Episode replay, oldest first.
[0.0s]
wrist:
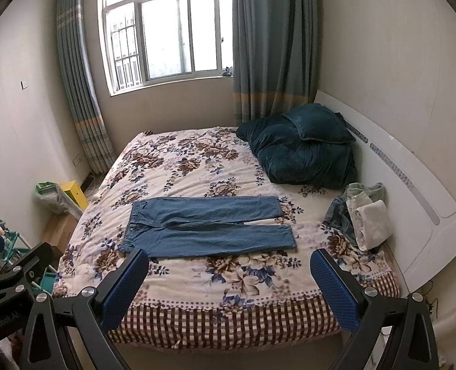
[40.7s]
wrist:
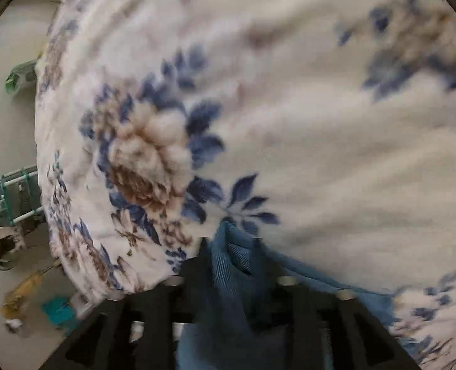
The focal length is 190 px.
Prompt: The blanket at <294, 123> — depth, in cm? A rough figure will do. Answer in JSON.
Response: {"estimate_cm": 9}

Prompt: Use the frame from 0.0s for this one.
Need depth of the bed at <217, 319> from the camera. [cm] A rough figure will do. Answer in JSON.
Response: {"estimate_cm": 64}

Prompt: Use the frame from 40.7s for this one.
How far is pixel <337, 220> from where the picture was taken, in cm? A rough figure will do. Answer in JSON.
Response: {"estimate_cm": 10}

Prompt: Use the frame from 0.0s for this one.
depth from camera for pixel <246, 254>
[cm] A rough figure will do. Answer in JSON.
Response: {"estimate_cm": 89}

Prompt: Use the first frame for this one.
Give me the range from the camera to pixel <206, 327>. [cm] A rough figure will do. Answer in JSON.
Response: {"estimate_cm": 61}

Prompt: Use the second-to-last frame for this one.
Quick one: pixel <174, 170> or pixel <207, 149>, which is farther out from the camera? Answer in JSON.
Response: {"estimate": "pixel <207, 149>"}

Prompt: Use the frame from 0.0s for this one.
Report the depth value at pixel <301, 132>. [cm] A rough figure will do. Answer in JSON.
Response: {"estimate_cm": 126}

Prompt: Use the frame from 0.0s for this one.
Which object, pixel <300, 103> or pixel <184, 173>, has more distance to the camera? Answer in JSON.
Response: {"estimate": "pixel <300, 103>"}

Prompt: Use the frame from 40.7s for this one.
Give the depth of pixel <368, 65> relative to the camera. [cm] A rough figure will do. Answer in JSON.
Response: {"estimate_cm": 7}

